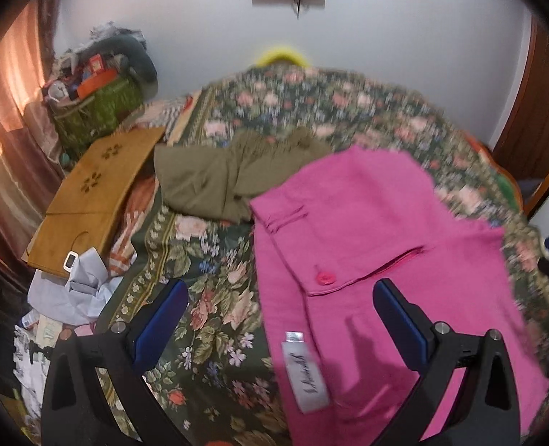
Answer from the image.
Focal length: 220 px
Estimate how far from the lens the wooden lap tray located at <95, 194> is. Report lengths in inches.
16.3 in or so.
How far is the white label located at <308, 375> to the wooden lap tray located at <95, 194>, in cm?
It comes to 57.5 cm.
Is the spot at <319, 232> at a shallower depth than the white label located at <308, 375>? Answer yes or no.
No
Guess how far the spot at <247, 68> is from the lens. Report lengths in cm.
That's 115.3 cm.
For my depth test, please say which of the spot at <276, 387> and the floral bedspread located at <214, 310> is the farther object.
Probably the floral bedspread located at <214, 310>.
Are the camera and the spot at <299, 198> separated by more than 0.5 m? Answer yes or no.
No
